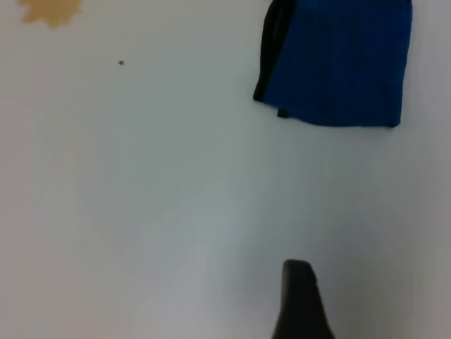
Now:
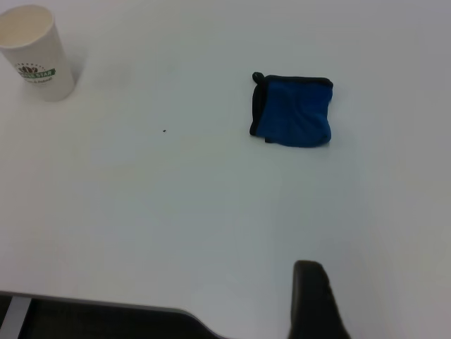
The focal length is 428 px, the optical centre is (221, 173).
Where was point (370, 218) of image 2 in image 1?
[416, 277]
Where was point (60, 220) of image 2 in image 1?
out of view
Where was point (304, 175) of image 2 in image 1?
[330, 186]
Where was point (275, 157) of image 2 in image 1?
[290, 145]
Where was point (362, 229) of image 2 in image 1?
[400, 294]
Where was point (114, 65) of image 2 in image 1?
out of view
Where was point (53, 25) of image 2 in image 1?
out of view
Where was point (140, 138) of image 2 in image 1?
[71, 73]
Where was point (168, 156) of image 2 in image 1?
[114, 115]
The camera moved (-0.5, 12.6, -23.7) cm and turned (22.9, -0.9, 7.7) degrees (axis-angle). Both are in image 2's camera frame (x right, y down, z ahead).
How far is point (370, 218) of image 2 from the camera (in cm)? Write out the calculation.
Match in image 1: (416, 277)
Lens distortion: small
Without the rotation = (416, 277) rotated by (-22.9, 0.9, -7.7) degrees = (491, 455)
Parallax in y = 455 - 218 = 237 px
Pixels from centre = 455 - 173 = 282 px
Depth = (focal length · move down - pixels from centre · move ahead) / parallax = (428 · 12.6 - 282 · (-23.7)) / 237 = (5392.8 - (-6683.4)) / 237 = 12076.2 / 237 = 51.0 cm
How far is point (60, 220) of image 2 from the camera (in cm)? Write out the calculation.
Match in image 1: out of view, so can't triangulate
Estimated depth ≈ 53.9 cm
